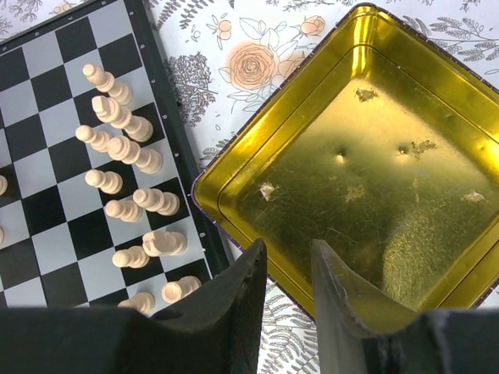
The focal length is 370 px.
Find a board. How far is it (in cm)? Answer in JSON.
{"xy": [9, 98], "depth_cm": 29.9}
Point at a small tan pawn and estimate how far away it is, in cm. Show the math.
Location: (104, 181)
Edge pixels: (87, 172), (121, 188)
Size in the image = √((121 − 87)² + (188 − 172)²) = 38 px
True size ≈ 2.7 cm
Depth = focal length × true size ÷ size in the image = 370 × 2.7 ÷ 38 = 26.3 cm
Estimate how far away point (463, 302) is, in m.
0.22
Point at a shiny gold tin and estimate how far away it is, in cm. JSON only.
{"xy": [389, 162], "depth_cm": 26.3}
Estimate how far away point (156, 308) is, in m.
0.26
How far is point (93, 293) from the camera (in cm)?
26.8
